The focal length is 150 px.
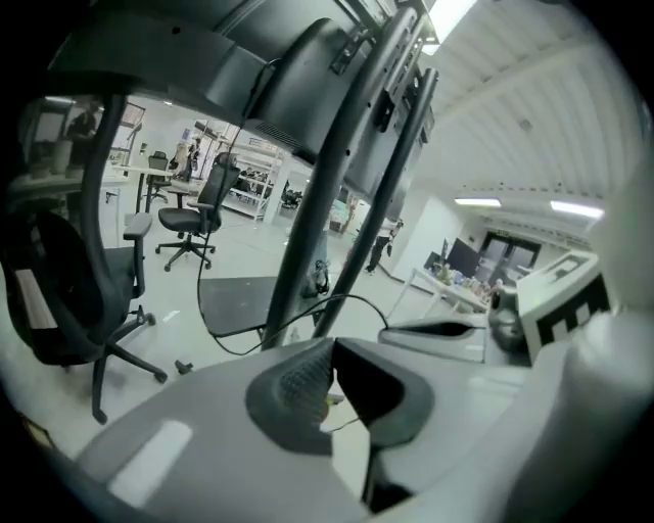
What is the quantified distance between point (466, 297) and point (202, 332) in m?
2.216

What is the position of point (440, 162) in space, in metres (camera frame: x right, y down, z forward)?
(2.283, -2.057, 2.467)

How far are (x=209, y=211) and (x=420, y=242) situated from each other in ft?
13.473

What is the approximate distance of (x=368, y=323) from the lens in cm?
160.8

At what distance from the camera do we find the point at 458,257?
5.220ft

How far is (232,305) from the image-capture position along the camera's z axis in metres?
0.328

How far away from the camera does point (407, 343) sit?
112 mm

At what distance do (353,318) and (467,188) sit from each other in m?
4.000

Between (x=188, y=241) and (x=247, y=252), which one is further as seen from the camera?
(x=247, y=252)

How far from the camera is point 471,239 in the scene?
352.5cm

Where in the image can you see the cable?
[341,296]

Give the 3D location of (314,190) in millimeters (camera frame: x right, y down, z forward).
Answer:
(-24, -105, 214)

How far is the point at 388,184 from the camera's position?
35.1 centimetres

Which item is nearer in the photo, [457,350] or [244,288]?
[457,350]

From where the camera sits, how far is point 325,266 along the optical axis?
20.43 inches

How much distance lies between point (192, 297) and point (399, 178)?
1432mm

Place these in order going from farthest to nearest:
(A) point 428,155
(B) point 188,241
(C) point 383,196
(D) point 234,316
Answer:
(A) point 428,155 > (B) point 188,241 > (C) point 383,196 > (D) point 234,316

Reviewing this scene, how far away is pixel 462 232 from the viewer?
11.488 feet
